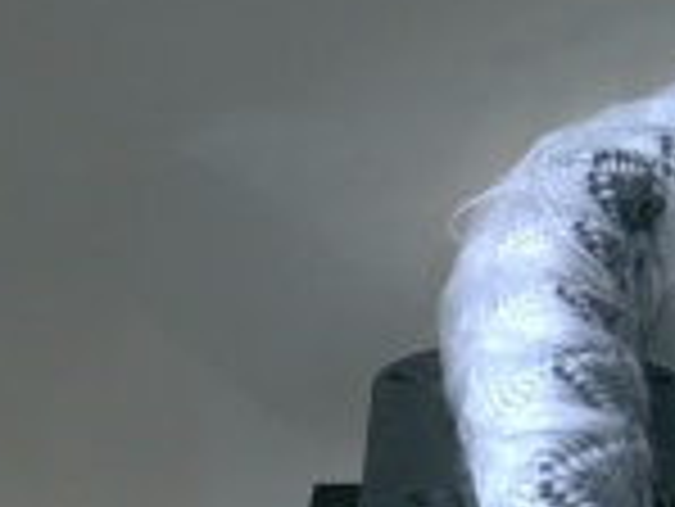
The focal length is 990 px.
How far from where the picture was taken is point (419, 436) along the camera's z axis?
8.6 centimetres

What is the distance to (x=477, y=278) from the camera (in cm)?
9.0

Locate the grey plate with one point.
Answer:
(156, 119)

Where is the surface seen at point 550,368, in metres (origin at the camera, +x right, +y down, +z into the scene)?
(0.017, 0.009, 0.078)

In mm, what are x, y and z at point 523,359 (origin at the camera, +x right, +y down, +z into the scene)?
(15, 9, 79)

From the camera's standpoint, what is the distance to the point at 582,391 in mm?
76

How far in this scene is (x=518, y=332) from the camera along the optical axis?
8.1cm

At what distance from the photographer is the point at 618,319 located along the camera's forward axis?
8.5cm

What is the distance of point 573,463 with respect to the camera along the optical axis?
72 mm

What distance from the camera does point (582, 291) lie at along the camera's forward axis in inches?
3.32

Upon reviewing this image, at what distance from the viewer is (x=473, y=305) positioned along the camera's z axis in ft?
0.287
